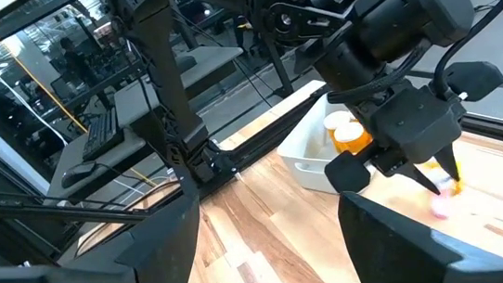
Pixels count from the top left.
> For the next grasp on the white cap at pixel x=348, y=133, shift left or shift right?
right
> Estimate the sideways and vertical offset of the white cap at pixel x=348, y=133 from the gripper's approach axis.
right by 156 mm, then down by 84 mm
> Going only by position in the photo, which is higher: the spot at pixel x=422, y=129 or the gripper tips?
the spot at pixel x=422, y=129
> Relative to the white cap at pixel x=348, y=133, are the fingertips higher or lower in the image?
lower
